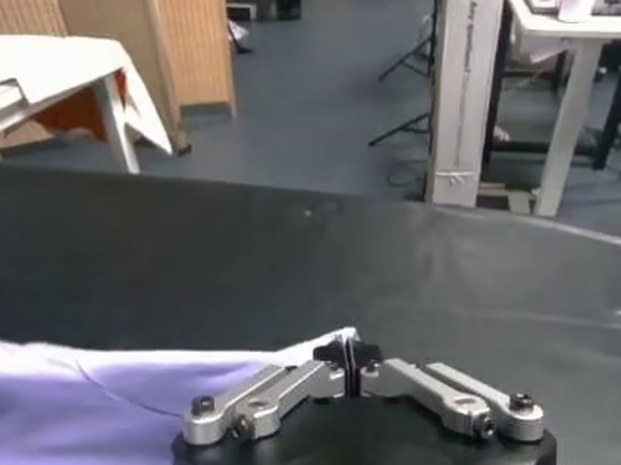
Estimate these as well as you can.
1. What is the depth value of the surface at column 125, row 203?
That's 53.6 cm.
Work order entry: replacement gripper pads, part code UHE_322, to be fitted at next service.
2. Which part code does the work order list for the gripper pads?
UHE_322
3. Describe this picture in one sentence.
A silver and black robot gripper holds the edge of a pale purple cloth over a dark tabletop, with a room full of furniture behind it.
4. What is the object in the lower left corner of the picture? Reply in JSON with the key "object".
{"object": "light purple cloth"}
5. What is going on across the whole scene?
A two-fingered gripper at the bottom of the view is pinching a light purple piece of cloth above a large black surface. Beyond it is a room with a blue-grey floor, white-topped tables and wooden panels. A tall pale post and some black stand legs are also visible in the background.
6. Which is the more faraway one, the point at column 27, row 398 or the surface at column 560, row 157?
The surface at column 560, row 157 is the more distant one.
